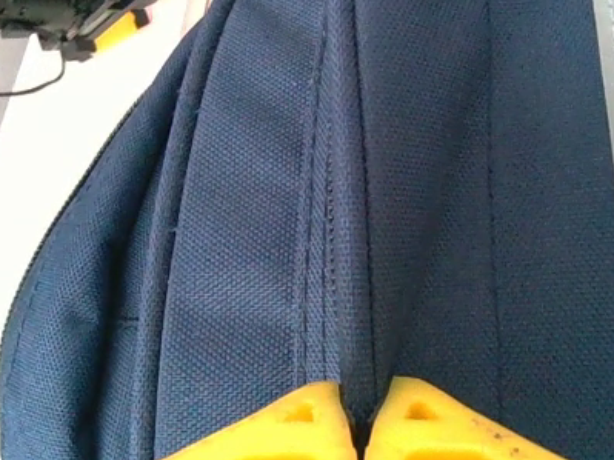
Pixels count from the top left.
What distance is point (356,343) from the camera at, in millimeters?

92

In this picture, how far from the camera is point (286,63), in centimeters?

13

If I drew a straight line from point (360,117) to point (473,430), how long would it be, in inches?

2

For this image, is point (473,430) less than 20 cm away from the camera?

yep

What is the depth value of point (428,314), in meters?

0.11

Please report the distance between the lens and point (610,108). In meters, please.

0.12

